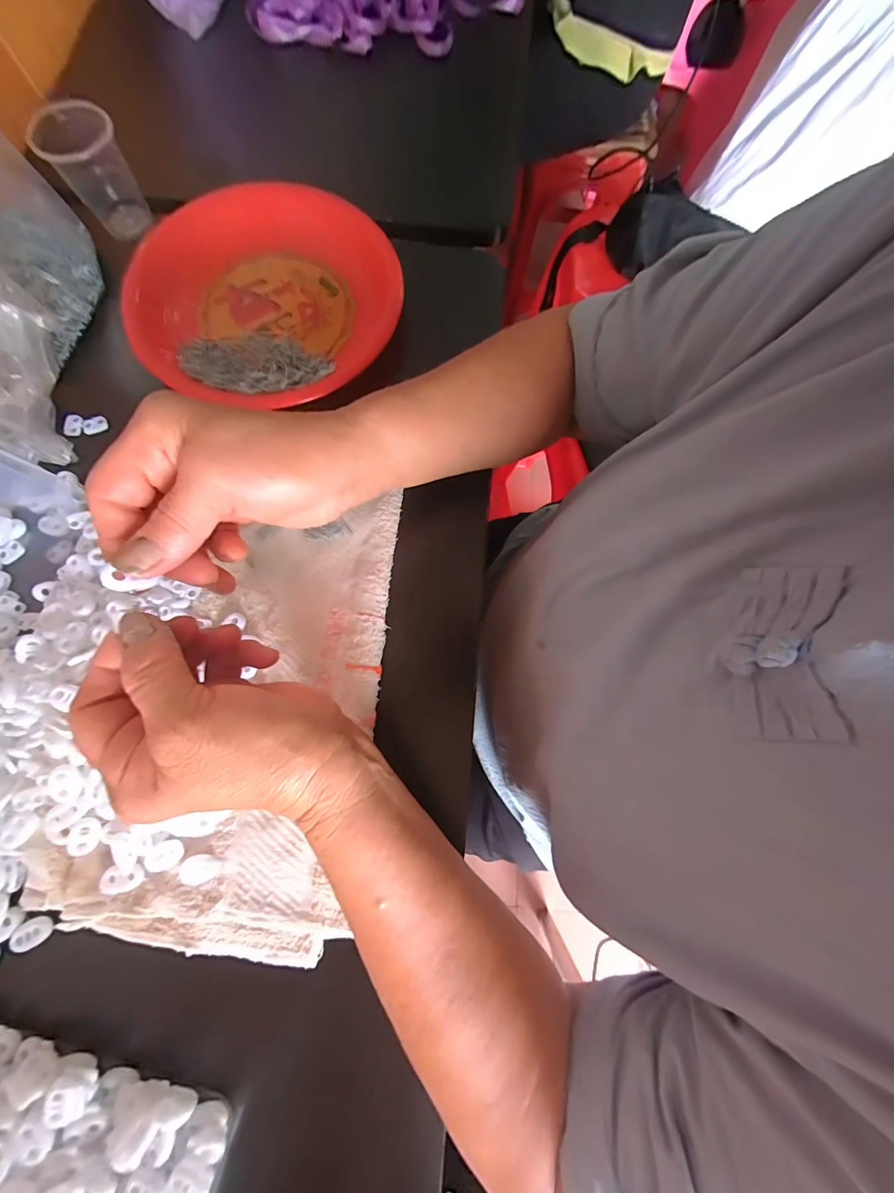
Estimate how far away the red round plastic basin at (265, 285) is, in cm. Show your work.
Endpoints: (120, 296), (404, 296)
Physical size ≈ 24.4 cm
Size in pixels = 404 - 120 = 284 px
Focal length ≈ 390 px
Depth = focal length × physical size / size in pixels = 390 × 24.4 / 284 = 33.5 cm
